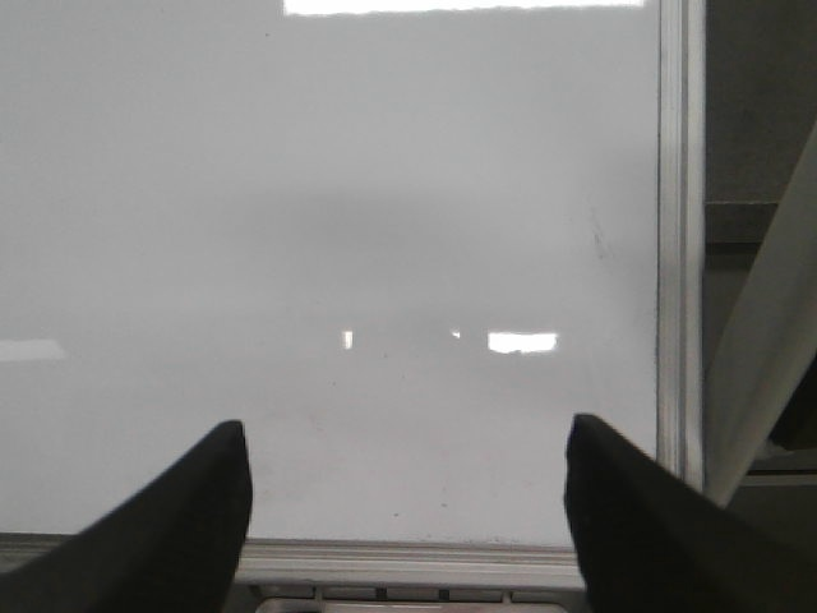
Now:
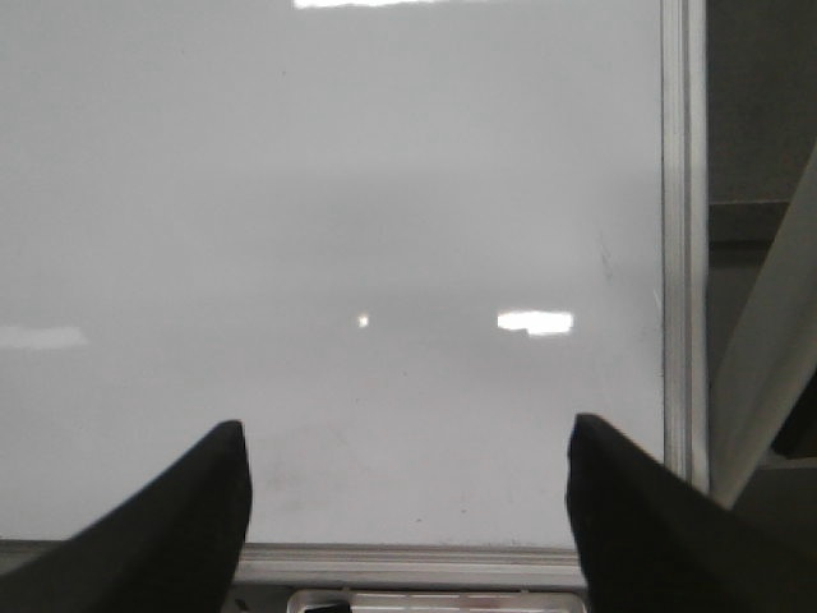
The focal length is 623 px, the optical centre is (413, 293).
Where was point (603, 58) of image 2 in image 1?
[597, 30]
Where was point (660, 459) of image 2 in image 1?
[654, 453]
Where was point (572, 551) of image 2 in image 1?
[561, 549]
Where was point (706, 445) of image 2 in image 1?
[702, 436]
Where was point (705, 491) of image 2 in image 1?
[700, 485]
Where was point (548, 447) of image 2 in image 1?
[535, 437]
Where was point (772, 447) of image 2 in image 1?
[771, 438]
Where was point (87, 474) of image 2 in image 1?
[39, 460]
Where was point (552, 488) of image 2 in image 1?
[539, 481]
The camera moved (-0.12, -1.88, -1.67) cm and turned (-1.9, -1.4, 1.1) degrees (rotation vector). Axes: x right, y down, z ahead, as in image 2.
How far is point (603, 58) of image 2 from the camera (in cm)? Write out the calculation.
Same point in image 1: (597, 30)
Lens distortion: small
Without the rotation = (597, 30) rotated by (1.9, 1.4, -1.1) degrees = (611, -1)
Disparity in y = -1 - 58 = -59 px
Pixels from centre = -1 - 293 = -294 px
Depth = (focal length * move down - pixels from centre * move ahead) / disparity = (623 * (-1.88) - (-294) * (-1.67)) / (-59) = (-1171.24 - 490.98) / (-59) = -1662.22 / (-59) = 28.2 cm
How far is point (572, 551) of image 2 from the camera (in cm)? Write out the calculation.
Same point in image 1: (561, 549)
Lens distortion: small
Without the rotation = (561, 549) rotated by (1.9, 1.4, -1.1) degrees = (580, 524)
Disparity in y = 524 - 551 = -27 px
Pixels from centre = 524 - 293 = 231 px
Depth = (focal length * move down - pixels from centre * move ahead) / disparity = (623 * (-1.88) - 231 * (-1.67)) / (-27) = (-1171.24 - (-385.77)) / (-27) = -785.47 / (-27) = 29.1 cm
